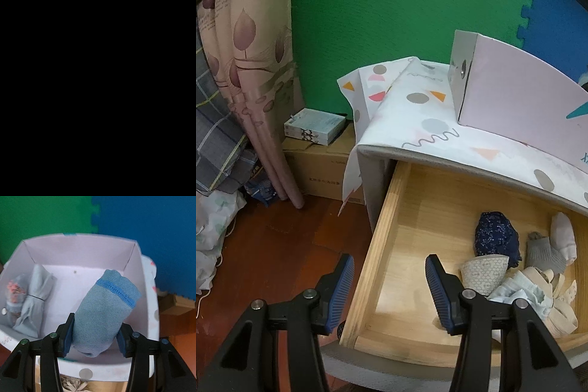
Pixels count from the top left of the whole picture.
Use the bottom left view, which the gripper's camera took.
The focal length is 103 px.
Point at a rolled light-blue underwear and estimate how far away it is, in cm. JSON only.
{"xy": [104, 309], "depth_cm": 8.8}
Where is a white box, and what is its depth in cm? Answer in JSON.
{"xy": [77, 246], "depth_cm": 23.3}
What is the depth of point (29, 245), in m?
0.226
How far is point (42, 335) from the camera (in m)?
0.211
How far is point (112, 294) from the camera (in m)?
0.089
